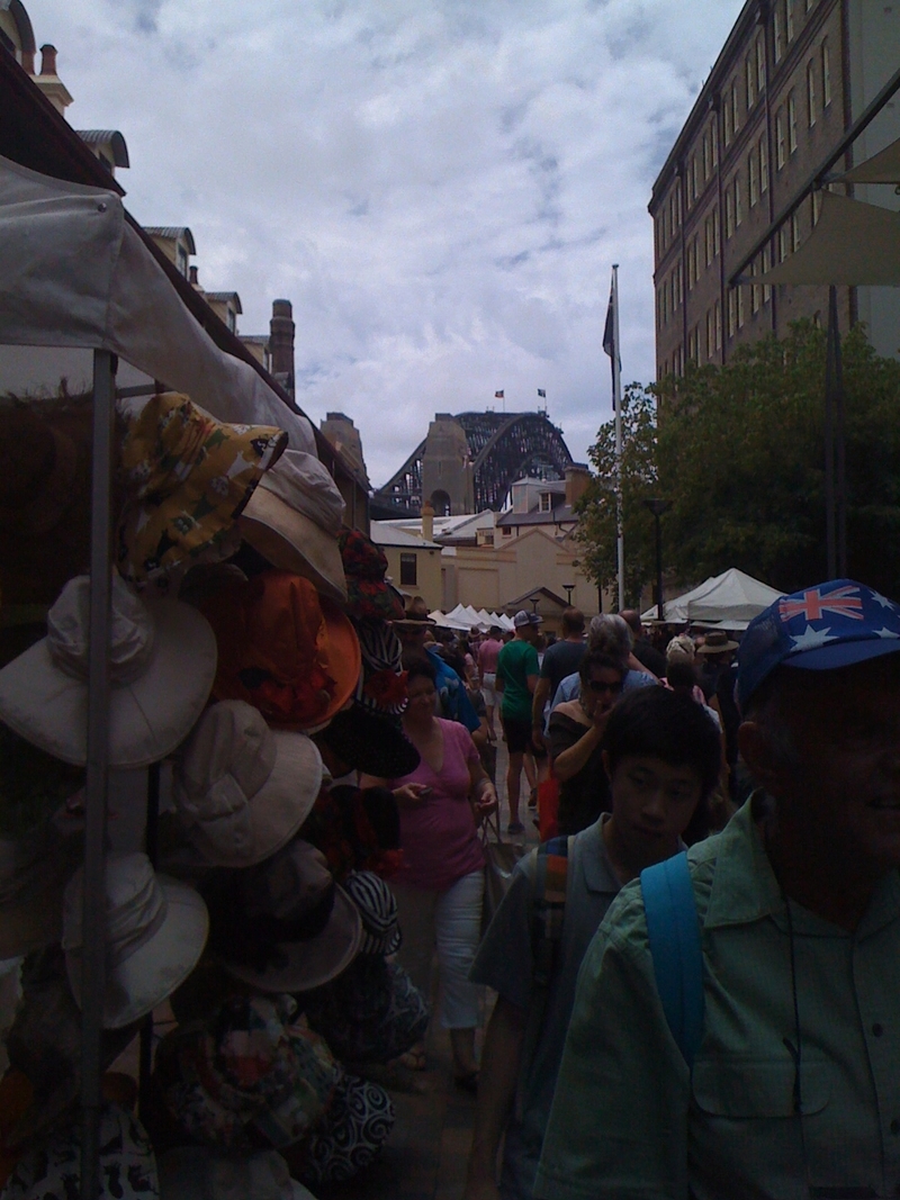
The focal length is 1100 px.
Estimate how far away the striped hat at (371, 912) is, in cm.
332.2
